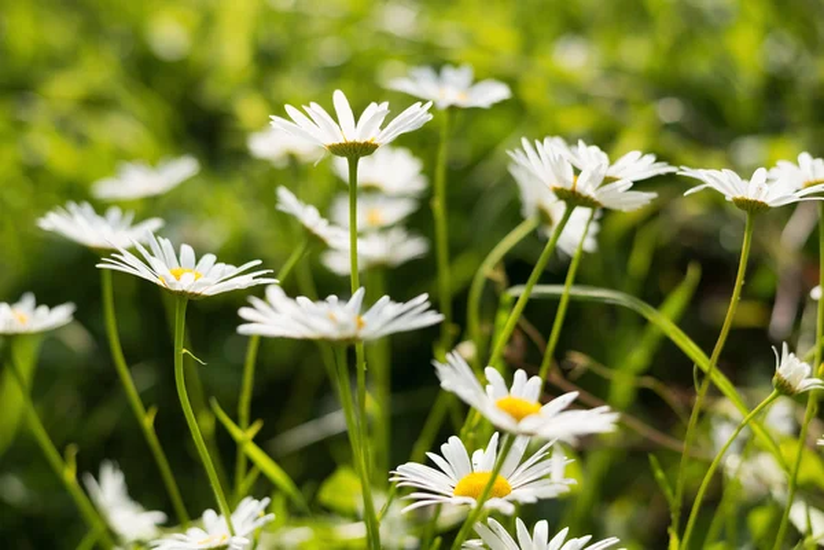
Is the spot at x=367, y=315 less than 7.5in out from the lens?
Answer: no
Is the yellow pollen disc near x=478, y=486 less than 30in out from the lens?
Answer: yes
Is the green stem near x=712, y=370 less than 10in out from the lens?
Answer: no
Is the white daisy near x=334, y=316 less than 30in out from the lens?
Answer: yes
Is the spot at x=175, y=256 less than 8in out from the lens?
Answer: no
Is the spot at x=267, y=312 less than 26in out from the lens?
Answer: yes
